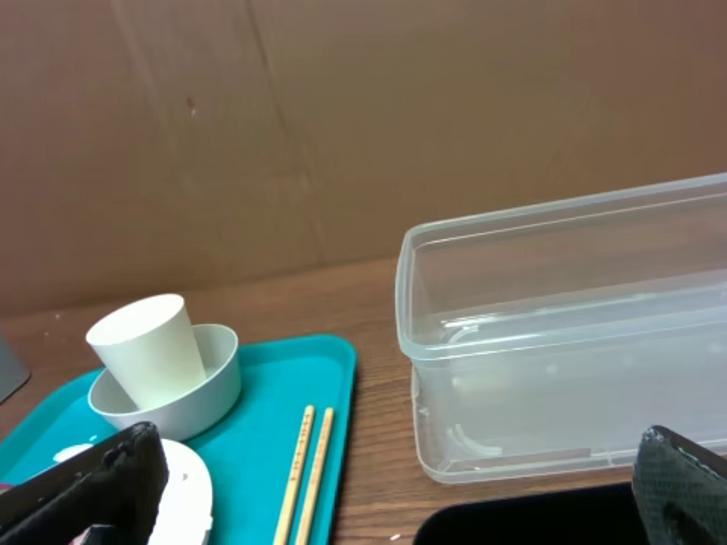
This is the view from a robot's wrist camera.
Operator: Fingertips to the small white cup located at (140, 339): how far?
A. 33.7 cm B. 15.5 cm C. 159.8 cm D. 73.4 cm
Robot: A. 33.7 cm
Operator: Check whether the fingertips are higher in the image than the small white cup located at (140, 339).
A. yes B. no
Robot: B. no
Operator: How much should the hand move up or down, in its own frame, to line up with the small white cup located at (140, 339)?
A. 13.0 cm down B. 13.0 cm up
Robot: A. 13.0 cm down
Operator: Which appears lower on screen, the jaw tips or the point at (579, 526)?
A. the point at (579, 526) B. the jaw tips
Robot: A. the point at (579, 526)
